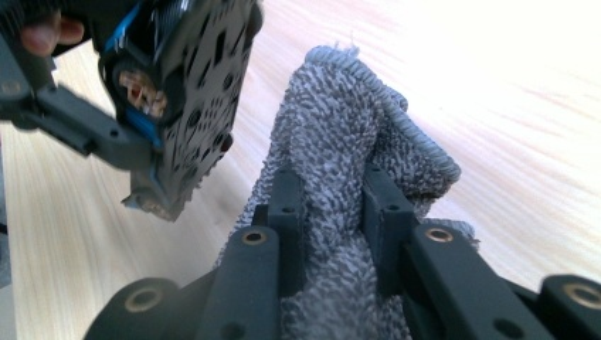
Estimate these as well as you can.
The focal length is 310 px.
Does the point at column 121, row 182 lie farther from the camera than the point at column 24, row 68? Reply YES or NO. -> YES
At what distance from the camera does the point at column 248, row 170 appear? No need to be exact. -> 10 in
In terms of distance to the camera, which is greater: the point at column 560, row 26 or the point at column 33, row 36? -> the point at column 560, row 26
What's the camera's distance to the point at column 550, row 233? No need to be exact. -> 7 in
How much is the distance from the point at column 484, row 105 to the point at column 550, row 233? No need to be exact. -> 4 in
